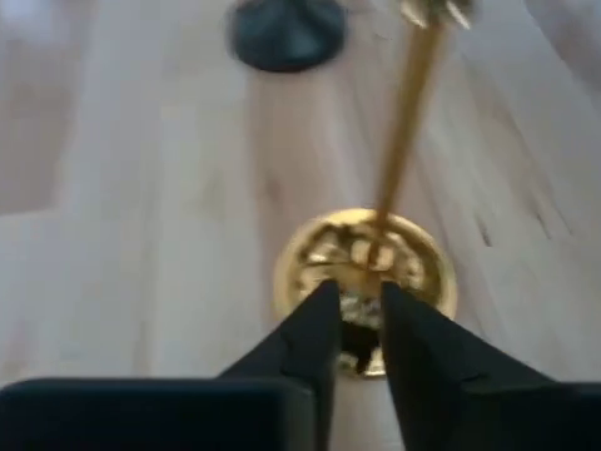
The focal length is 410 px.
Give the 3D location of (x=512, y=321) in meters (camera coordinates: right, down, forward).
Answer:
(0.079, 0.036, 0.147)

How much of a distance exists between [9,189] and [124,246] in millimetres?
66

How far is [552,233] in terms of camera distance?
0.16 m

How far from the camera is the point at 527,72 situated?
21.1 centimetres

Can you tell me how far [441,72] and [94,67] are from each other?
0.618ft

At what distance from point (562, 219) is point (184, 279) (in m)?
0.16

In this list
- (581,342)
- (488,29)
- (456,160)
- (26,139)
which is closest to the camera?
(581,342)

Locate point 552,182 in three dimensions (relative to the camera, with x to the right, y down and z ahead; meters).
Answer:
(0.113, -0.019, 0.176)

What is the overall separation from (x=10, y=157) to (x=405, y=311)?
203 millimetres

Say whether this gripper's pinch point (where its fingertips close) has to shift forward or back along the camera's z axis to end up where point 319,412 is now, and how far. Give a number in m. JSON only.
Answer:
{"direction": "back", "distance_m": 0.053}

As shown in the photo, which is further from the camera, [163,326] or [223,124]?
[223,124]

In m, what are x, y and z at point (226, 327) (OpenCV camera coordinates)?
(-0.027, 0.038, 0.153)

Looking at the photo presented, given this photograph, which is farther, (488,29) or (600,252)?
(488,29)

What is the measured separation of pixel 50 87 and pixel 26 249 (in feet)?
0.32

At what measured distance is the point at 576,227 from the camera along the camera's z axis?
0.17 m

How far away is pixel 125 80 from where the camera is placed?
0.730 ft

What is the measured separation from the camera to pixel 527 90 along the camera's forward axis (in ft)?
0.67

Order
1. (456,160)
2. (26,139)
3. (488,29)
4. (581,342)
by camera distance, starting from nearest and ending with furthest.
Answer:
(581,342) < (456,160) < (26,139) < (488,29)

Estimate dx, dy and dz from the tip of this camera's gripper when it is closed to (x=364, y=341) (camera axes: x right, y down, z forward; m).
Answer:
(0.006, 0.022, 0.034)

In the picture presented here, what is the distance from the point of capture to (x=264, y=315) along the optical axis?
0.15m

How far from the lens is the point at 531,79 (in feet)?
0.68

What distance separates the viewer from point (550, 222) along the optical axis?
166 millimetres

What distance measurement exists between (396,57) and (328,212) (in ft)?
0.35

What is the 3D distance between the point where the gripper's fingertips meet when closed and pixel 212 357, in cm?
6.8

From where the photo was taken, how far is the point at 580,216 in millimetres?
167

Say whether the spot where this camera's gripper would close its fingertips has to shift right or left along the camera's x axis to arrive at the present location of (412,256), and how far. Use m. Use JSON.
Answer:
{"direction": "right", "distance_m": 0.027}

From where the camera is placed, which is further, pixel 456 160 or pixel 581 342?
pixel 456 160
